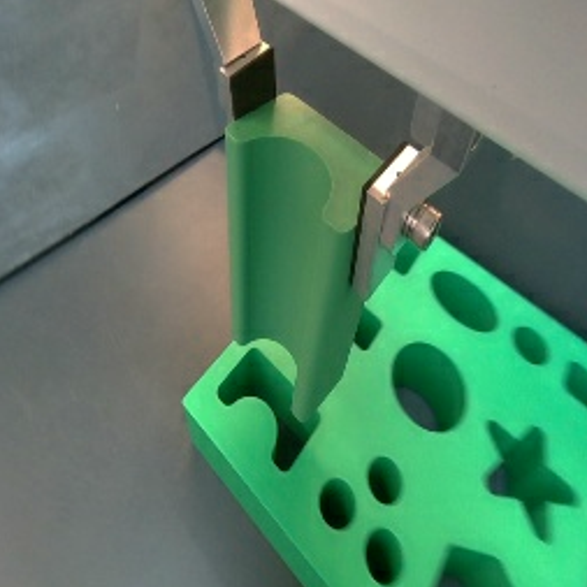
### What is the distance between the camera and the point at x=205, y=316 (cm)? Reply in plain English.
The point at x=205, y=316 lies at roughly 32.6 centimetres from the camera.

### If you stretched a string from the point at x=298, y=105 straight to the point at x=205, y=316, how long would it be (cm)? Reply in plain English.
In the real scene, the point at x=298, y=105 and the point at x=205, y=316 are separated by 21.2 centimetres, point to point.

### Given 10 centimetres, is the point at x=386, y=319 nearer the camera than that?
Nope

